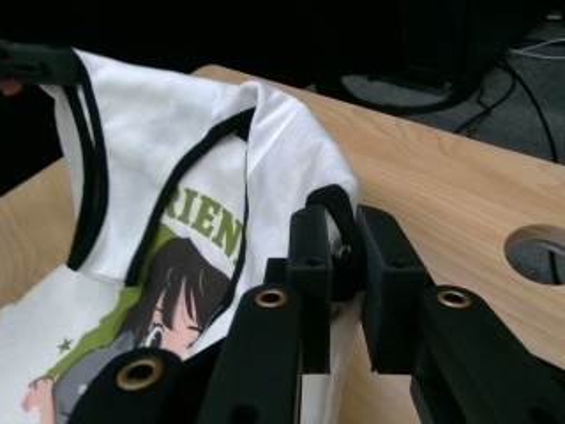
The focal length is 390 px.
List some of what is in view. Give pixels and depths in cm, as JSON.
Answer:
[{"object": "shirt", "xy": [168, 133], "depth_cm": 26.5}]

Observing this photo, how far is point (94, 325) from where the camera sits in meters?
0.32

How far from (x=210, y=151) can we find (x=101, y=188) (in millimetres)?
99

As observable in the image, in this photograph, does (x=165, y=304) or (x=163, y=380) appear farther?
(x=165, y=304)

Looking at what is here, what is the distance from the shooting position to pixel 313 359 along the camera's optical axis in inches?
3.00

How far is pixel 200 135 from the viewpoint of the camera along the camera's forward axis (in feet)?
0.81

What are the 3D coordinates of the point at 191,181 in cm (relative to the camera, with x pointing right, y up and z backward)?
(-6.2, 2.1, -26.7)

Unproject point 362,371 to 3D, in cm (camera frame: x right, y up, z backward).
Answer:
(4.9, -9.7, -23.0)

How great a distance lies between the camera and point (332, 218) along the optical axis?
10.3cm

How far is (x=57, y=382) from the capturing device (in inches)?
11.49

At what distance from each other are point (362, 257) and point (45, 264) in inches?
15.94

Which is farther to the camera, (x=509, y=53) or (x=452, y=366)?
(x=509, y=53)

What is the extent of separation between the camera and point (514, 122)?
133.9cm

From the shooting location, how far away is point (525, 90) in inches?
56.40

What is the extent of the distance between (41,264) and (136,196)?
0.19 metres

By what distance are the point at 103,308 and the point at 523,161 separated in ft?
1.21

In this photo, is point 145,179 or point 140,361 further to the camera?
point 145,179

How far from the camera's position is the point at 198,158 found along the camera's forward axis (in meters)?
0.26
